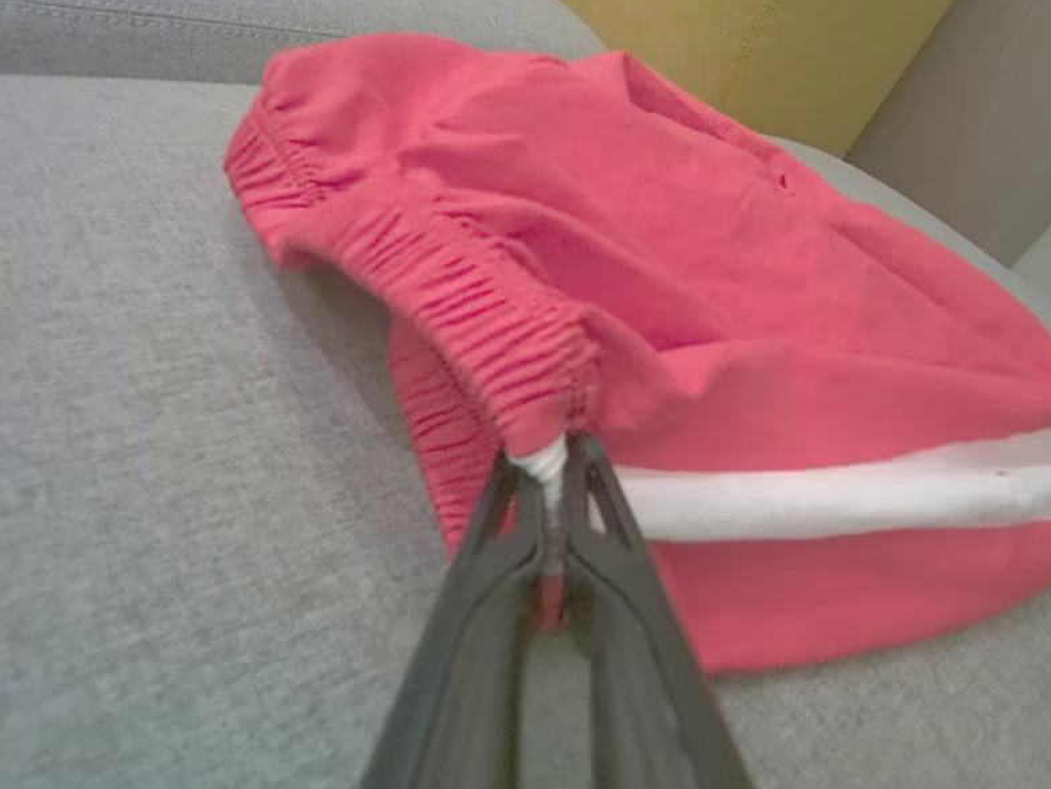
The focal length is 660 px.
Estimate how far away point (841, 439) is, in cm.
14.9
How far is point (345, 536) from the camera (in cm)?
11.7
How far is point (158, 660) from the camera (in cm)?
9.3
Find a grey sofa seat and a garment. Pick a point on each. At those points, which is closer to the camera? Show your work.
Grey sofa seat: at (66, 562), depth ≈ 9.7 cm
Garment: at (639, 288), depth ≈ 13.8 cm
Depths: 9.7 < 13.8
Closer to the camera: grey sofa seat
